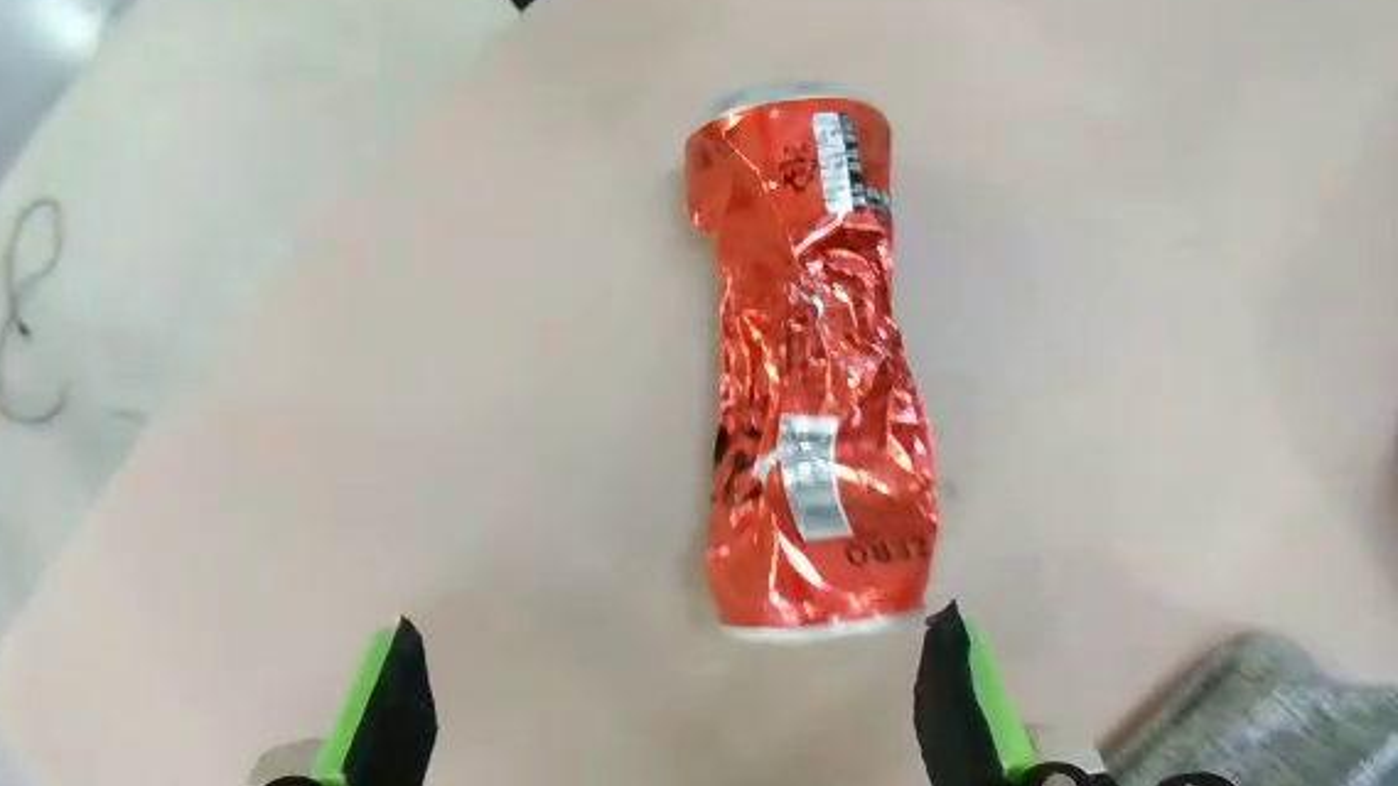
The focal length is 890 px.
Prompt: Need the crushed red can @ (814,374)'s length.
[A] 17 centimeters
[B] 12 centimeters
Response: [B] 12 centimeters

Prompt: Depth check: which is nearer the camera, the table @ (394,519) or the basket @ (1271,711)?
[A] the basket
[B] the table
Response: [A] the basket

